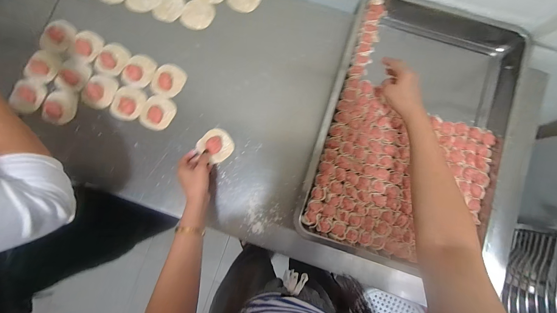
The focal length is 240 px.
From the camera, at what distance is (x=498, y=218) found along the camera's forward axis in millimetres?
506

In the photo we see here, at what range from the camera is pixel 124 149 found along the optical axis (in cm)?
55.5

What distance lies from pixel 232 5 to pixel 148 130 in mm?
372

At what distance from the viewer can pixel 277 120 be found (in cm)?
57.9

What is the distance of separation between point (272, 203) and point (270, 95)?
262 mm

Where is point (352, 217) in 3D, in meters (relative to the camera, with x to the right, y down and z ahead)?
(0.157, 0.128, 0.499)

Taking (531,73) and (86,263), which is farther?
(86,263)

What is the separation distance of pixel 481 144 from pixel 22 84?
3.472 ft

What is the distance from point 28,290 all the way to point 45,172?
35.8 cm

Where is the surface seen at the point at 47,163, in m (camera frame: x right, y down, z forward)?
(-0.346, 0.010, 0.355)

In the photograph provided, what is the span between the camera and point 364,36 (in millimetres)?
554

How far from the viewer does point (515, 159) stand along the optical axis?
0.52 metres

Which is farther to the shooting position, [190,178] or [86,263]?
[86,263]

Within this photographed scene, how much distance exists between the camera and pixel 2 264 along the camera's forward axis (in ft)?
1.33

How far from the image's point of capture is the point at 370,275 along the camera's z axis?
1.688 feet

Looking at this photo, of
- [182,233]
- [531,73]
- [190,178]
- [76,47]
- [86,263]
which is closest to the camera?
[182,233]

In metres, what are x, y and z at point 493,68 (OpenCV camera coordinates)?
(0.507, -0.207, 0.559)

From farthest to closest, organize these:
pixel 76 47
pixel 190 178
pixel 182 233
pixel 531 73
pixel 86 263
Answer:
pixel 86 263
pixel 76 47
pixel 531 73
pixel 190 178
pixel 182 233

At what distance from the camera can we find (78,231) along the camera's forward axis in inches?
22.68

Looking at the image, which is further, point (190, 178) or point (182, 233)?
point (190, 178)

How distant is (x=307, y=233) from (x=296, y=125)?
0.817 ft

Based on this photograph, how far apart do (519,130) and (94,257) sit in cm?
108.0

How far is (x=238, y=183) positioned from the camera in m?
0.54
